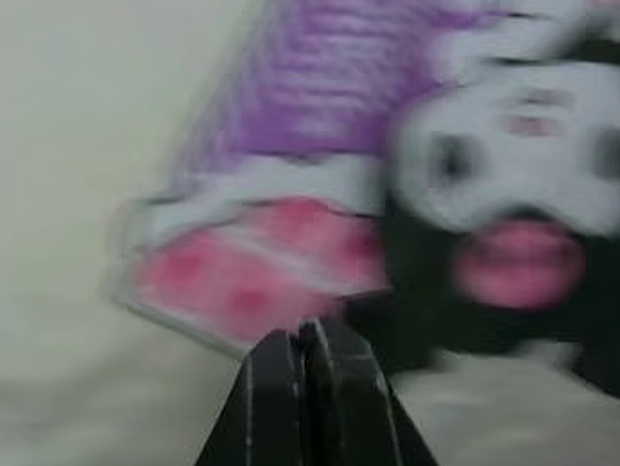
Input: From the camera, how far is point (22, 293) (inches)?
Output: 10.8 in, roughly.
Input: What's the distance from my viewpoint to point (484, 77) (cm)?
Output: That's 29.9 cm.
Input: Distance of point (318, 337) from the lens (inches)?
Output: It's roughly 3.7 in from the lens.
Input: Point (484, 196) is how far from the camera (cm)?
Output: I'd estimate 29.6 cm.
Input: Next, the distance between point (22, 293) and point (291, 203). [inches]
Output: Roughly 4.4 in.
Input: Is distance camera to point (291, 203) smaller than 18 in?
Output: Yes.
